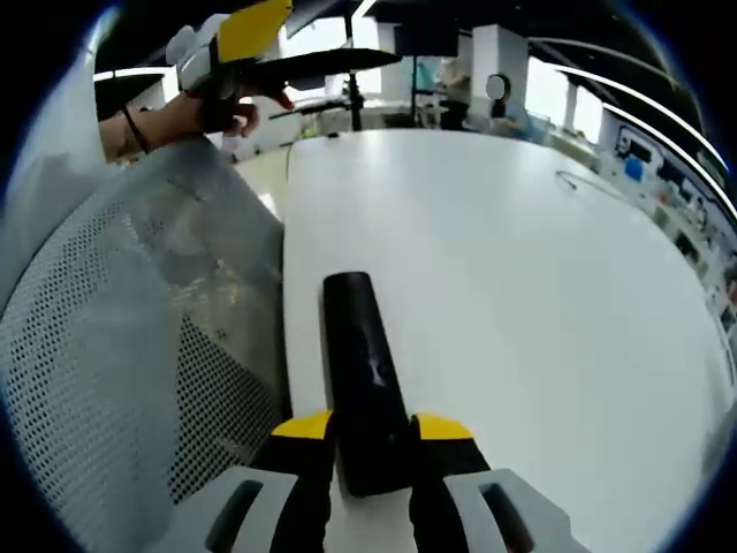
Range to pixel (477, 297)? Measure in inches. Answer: About 7.3 inches
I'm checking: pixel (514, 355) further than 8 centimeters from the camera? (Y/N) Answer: Y
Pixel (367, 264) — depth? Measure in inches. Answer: About 8.5 inches
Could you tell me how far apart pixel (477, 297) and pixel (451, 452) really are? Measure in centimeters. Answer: About 14.1 centimeters
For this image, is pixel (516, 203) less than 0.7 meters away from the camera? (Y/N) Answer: Y
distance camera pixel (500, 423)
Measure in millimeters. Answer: About 120 millimeters
